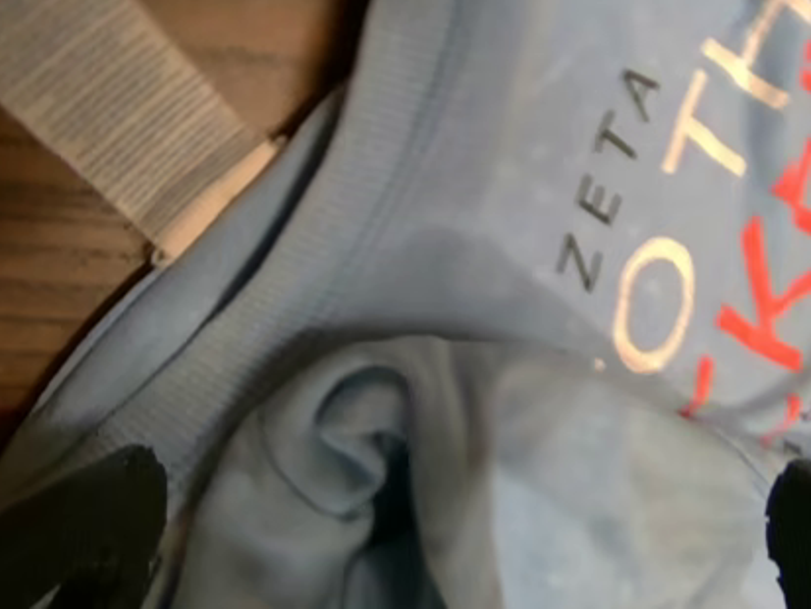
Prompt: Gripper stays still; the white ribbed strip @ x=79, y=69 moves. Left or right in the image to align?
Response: Right.

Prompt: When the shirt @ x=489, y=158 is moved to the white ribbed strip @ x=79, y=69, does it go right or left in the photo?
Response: Left.

